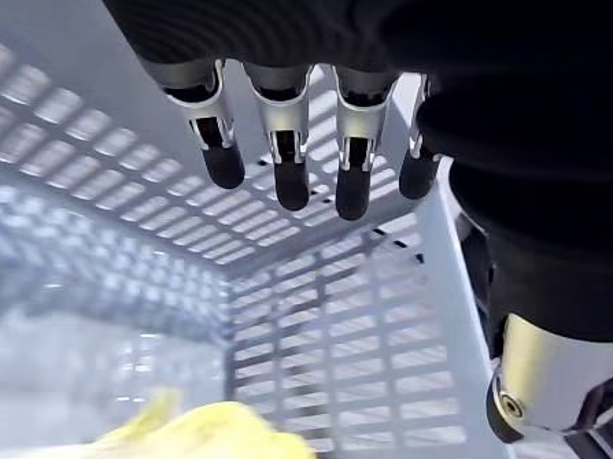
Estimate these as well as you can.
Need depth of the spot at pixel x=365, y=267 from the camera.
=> Approx. 29.4 centimetres
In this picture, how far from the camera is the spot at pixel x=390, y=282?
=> Approx. 27.6 centimetres
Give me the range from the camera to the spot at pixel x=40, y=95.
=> Approx. 22.9 centimetres
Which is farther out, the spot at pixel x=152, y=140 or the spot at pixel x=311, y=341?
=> The spot at pixel x=311, y=341
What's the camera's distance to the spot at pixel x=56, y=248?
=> Approx. 29.0 centimetres
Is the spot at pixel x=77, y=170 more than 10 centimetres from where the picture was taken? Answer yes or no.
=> Yes
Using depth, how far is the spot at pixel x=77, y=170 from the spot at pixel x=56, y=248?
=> Approx. 5.4 centimetres
